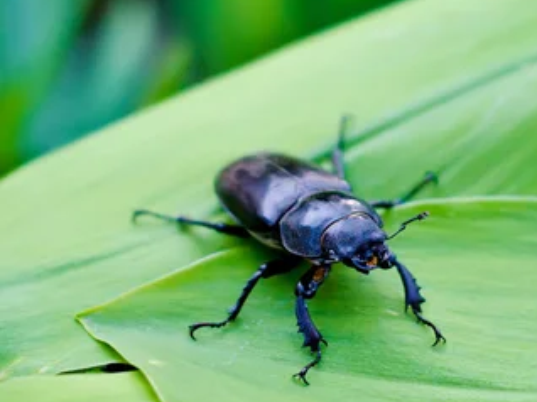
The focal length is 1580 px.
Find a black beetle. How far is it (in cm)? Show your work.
Location: (306, 228)
Endpoints: (137, 211), (441, 336)
Span in the image = √((441 - 137)² + (336 - 211)²) = 329 px
Real span ≈ 4.5 cm
Distance from the camera = focal length × real span / span in the image = 1580 × 4.5 / 329 = 21.6 cm
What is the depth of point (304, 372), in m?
0.188
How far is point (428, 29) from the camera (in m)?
0.238
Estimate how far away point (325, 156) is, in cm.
22.6
